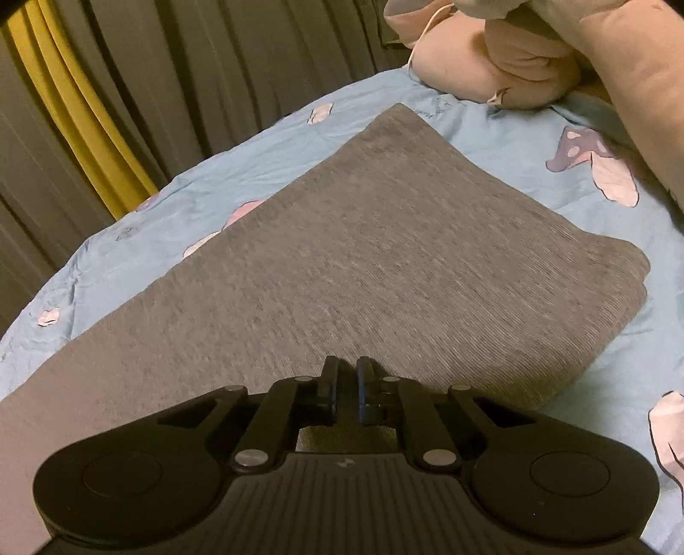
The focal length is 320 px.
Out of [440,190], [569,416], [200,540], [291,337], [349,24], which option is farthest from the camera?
[349,24]

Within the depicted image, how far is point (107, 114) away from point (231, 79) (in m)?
0.465

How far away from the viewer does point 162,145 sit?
95.7 centimetres

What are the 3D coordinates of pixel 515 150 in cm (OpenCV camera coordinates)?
(15.6, -13.2, 24.9)

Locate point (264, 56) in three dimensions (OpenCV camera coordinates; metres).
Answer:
(-0.296, -0.848, 0.897)

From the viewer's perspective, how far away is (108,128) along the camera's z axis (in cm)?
77.0

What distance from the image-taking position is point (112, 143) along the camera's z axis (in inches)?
31.95

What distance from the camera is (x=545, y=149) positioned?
0.241 meters

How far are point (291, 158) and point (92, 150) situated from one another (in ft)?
3.292

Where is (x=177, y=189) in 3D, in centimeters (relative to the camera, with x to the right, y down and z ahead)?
(-27.5, -16.7, 45.0)

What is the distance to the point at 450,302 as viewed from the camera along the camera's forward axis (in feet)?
0.553

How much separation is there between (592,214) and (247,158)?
0.417 m

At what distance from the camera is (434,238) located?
0.640 ft

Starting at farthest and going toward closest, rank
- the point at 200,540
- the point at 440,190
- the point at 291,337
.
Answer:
the point at 440,190 → the point at 291,337 → the point at 200,540

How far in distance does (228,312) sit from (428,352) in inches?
5.15

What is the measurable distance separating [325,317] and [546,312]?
12.4cm

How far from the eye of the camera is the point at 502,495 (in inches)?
1.71

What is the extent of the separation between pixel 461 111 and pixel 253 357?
32.4 cm

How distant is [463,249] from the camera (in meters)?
0.185

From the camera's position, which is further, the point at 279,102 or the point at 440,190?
the point at 279,102

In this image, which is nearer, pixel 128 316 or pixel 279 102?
pixel 128 316

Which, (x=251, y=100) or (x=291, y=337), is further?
(x=251, y=100)

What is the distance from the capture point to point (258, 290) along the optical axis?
0.210 m
